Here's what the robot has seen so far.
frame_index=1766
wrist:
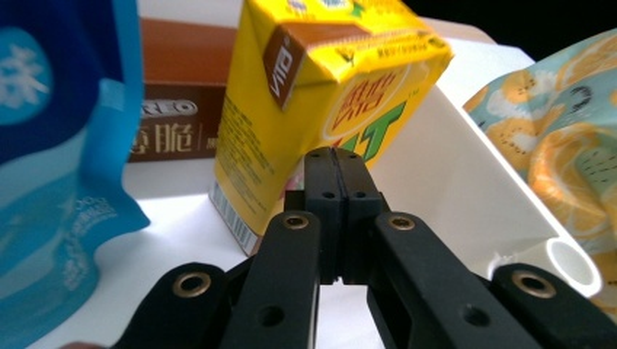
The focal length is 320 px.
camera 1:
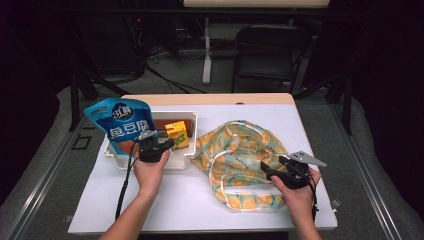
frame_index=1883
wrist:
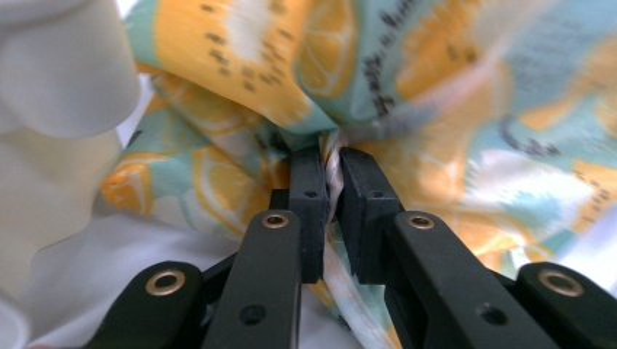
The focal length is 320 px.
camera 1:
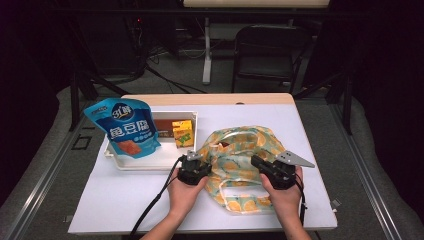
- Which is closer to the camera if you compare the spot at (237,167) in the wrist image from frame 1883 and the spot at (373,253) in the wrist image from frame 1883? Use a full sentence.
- Between the spot at (237,167) in the wrist image from frame 1883 and the spot at (373,253) in the wrist image from frame 1883, the one closer to the camera is the spot at (373,253) in the wrist image from frame 1883.
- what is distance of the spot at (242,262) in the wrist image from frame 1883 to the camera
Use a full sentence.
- The distance from the camera to the spot at (242,262) in the wrist image from frame 1883 comes out to 6.1 centimetres.
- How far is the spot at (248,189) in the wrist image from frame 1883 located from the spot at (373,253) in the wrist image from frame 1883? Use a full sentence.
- As the crow flies, the spot at (248,189) in the wrist image from frame 1883 to the spot at (373,253) in the wrist image from frame 1883 is 4.6 centimetres.
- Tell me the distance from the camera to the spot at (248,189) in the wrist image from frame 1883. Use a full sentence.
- Looking through the camera, the spot at (248,189) in the wrist image from frame 1883 is about 10.6 centimetres away.
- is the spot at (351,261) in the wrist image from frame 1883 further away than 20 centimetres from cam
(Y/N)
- N
